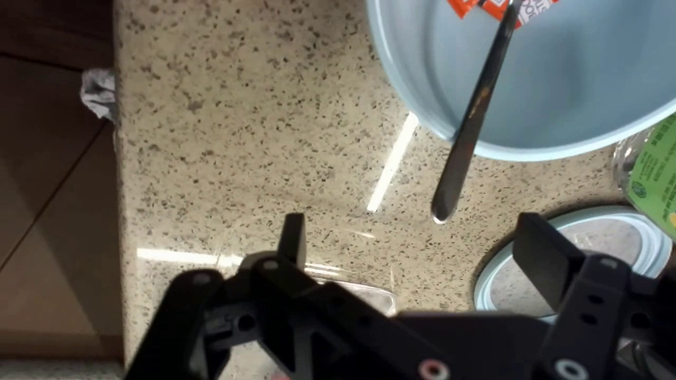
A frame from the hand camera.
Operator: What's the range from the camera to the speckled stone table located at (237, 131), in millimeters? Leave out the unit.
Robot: 252
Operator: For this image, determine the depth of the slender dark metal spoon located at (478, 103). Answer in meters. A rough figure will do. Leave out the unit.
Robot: 0.17
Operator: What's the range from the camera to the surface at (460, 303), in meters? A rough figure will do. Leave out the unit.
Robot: 0.41
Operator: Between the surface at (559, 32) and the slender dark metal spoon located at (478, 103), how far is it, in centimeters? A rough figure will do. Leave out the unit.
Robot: 9
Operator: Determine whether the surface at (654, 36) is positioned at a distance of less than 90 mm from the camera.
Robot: no
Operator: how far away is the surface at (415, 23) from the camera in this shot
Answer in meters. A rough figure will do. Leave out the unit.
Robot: 0.19
